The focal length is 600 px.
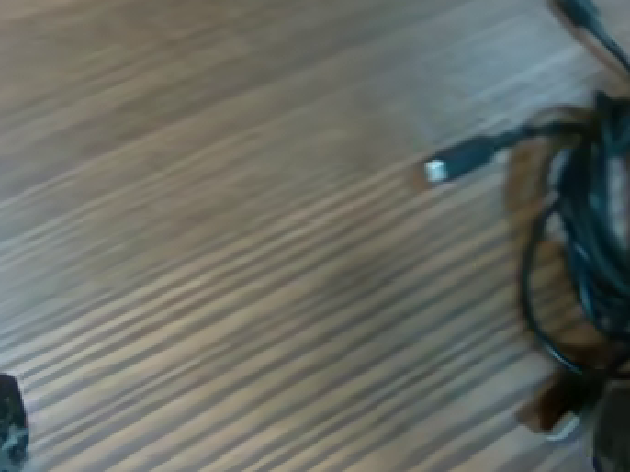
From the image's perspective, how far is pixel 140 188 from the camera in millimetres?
214

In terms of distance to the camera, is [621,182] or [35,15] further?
[621,182]

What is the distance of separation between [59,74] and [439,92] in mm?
145

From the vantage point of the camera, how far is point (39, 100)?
205 millimetres

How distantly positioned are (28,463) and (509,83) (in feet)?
0.764

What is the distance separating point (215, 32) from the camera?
0.720 feet

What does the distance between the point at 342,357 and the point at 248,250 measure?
5.5 centimetres

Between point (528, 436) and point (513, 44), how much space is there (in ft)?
0.539

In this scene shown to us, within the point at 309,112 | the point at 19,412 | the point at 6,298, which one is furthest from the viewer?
the point at 309,112

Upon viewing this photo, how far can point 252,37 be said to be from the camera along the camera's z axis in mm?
223

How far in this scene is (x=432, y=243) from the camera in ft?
0.788

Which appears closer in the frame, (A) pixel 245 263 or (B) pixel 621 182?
(A) pixel 245 263

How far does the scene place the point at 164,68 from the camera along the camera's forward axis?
21.5cm

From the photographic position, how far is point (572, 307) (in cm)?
25.5

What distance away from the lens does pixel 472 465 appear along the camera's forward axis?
0.244 meters

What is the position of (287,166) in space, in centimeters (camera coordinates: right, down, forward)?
(-1.0, -2.7, 22.6)

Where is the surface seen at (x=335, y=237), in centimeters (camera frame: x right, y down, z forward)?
(0.8, 0.0, 23.0)

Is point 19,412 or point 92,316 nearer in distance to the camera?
point 19,412

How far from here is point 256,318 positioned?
22.3cm

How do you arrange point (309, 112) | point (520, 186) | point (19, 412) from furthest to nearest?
point (520, 186) → point (309, 112) → point (19, 412)

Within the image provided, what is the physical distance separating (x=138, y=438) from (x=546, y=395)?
0.164 metres

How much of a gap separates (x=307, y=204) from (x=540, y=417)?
0.437ft

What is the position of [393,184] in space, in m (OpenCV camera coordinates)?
(0.031, -0.021, 0.236)
